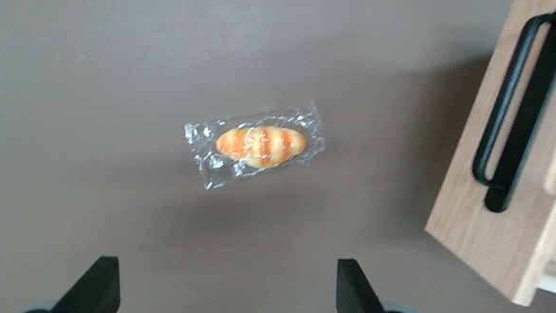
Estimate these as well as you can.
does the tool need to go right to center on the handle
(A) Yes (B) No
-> A
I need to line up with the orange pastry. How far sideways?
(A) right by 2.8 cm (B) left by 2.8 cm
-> A
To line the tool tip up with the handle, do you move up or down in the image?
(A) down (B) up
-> B
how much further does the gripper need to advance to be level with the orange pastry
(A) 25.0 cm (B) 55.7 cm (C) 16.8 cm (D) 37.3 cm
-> D
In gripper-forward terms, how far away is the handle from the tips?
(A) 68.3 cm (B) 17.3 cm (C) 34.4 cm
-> B
